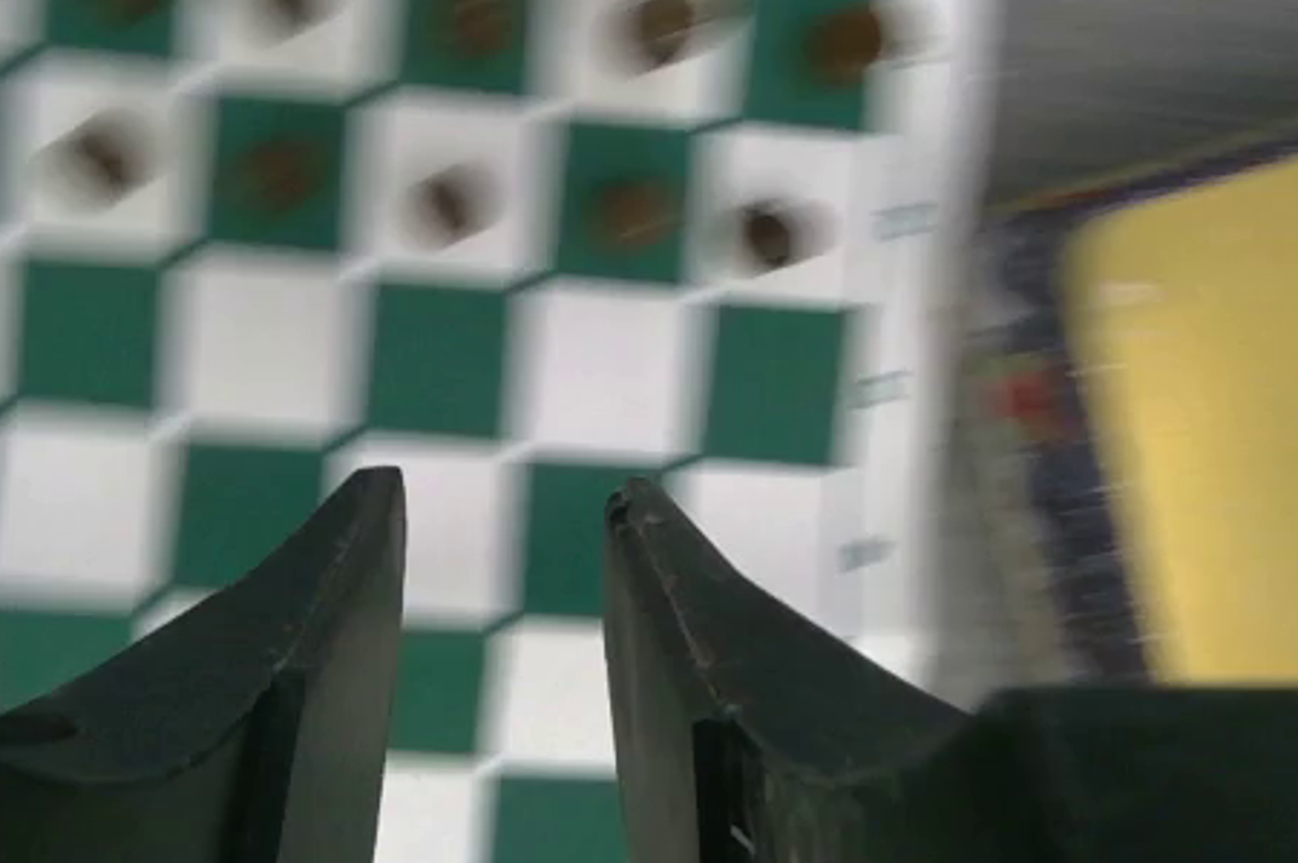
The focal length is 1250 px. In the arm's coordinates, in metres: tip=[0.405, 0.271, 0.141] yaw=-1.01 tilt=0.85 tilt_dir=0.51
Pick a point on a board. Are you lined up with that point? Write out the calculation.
Board: pixel (21, 156)
Going straight down, the gripper lands at: (470, 420)
Error right in the image ≈ -0.094 m
Error up in the image ≈ 0.055 m
Image right, in the arm's axes = (cos(yaw), sin(yaw)) = (cos(-1.01), sin(-1.01)) = (0.532, -0.847)
Image up, in the arm's axes = (-sin(yaw), cos(yaw)) = (0.847, 0.532)
Move = error right × image right + error up × image up = -0.094 × (0.532, -0.847) + 0.055 × (0.847, 0.532) = (-0.003, 0.109) m
Target = tip + move = (0.405, 0.271) + (-0.003, 0.109) = (0.402, 0.380) m
Distance to move = √((-0.003)² + 0.109²) = 0.109 m
Lined up (within 0.02 m)? 0.109 ≥ 0.02, so no
